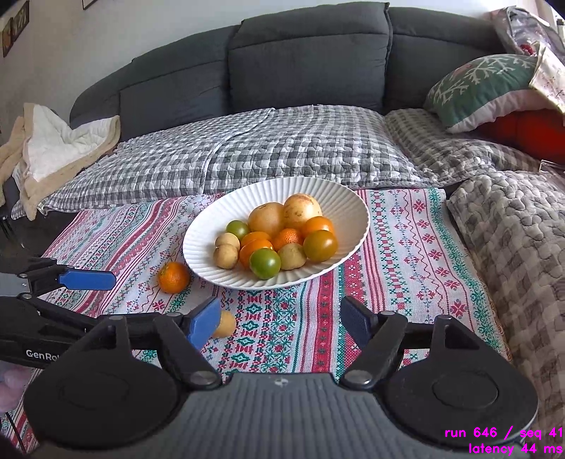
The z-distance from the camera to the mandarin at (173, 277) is 0.271 m.
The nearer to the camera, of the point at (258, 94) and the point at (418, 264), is the point at (418, 264).
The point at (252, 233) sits 0.288 m from the camera.
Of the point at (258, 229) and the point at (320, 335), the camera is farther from the point at (258, 229).
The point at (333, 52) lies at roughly 0.676 m from the camera.
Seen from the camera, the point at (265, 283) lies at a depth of 0.224 m.
